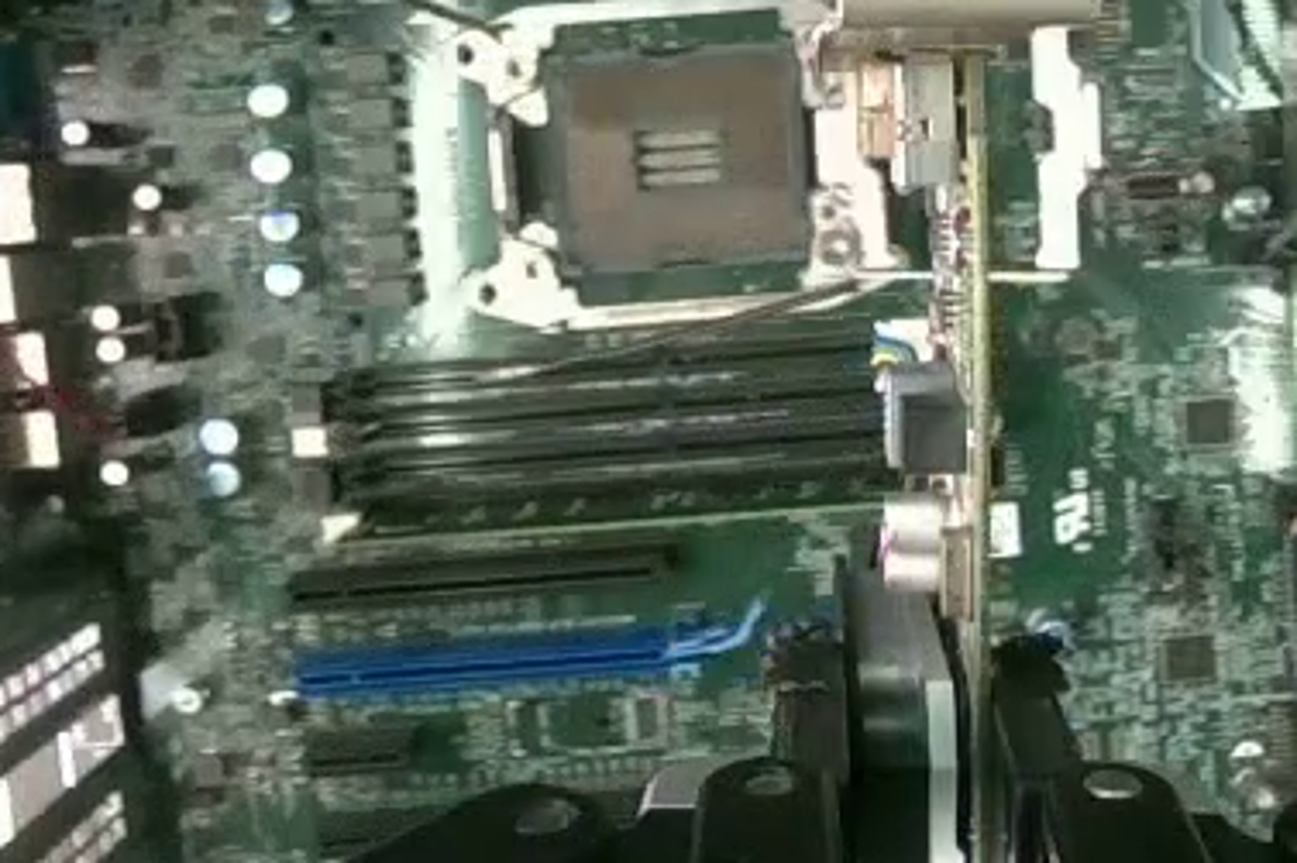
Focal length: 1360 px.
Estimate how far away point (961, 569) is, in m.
0.151
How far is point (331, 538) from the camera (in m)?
0.301
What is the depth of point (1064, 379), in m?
0.323
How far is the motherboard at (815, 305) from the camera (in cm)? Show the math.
Real size ≈ 29.2 cm
Endpoints: (9, 367), (1275, 271)
Size in the image = √((1275 − 9)² + (367 − 271)²) = 1270 px
Depth = focal length × real size / size in the image = 1360 × 29.2 / 1270 = 31.3 cm
